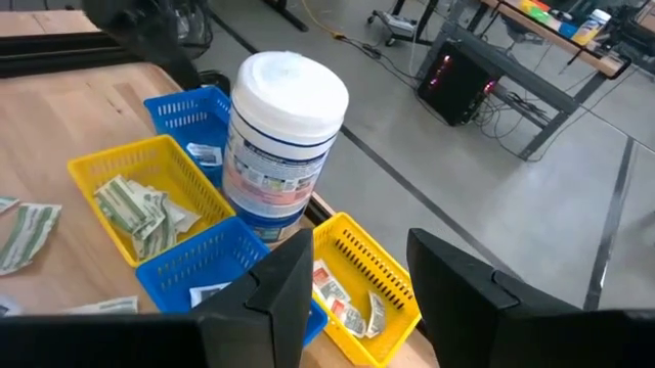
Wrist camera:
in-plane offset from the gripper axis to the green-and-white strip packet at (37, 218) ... Left by 33 centimetres; down by 10 centimetres.
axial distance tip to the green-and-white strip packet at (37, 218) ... 22 centimetres.
